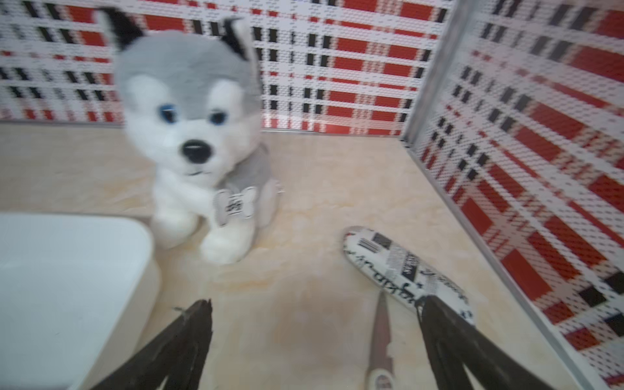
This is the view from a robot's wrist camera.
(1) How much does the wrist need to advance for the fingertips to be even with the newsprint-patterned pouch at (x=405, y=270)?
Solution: around 126 millimetres
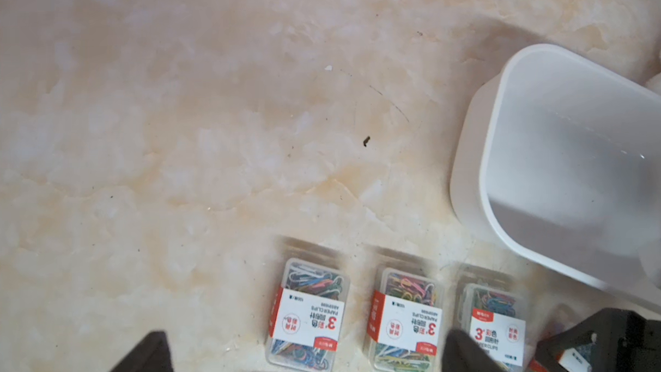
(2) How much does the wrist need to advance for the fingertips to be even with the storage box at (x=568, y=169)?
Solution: around 244 millimetres
